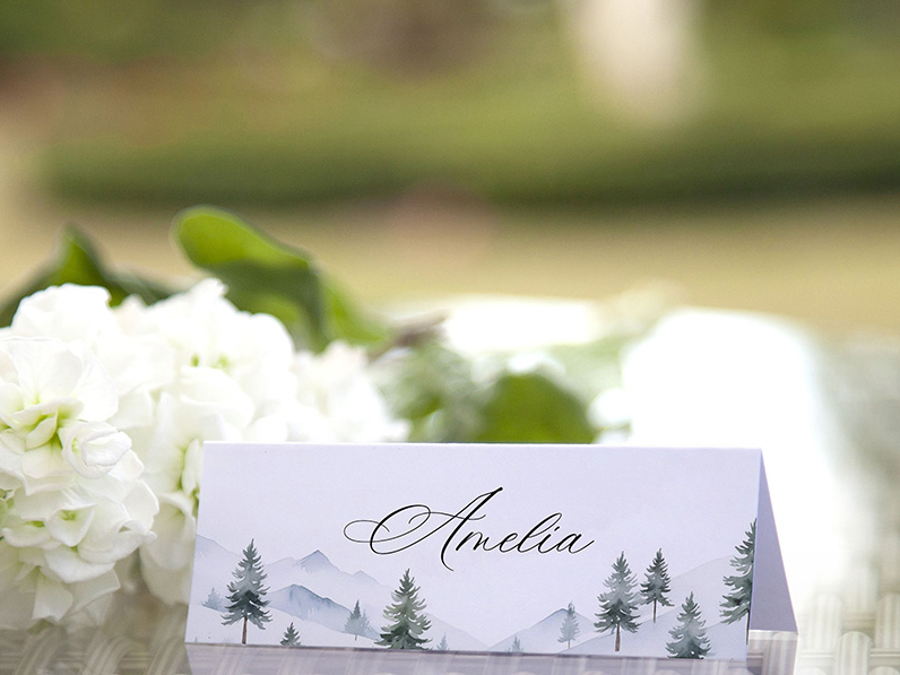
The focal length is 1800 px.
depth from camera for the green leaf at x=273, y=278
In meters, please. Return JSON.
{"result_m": 0.358}
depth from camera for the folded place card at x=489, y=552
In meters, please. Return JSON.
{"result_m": 0.283}
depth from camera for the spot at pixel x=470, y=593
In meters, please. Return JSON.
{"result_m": 0.281}
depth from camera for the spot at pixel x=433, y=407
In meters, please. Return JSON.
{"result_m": 0.365}
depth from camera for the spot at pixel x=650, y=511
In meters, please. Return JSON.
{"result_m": 0.278}
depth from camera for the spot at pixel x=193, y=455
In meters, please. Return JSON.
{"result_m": 0.289}
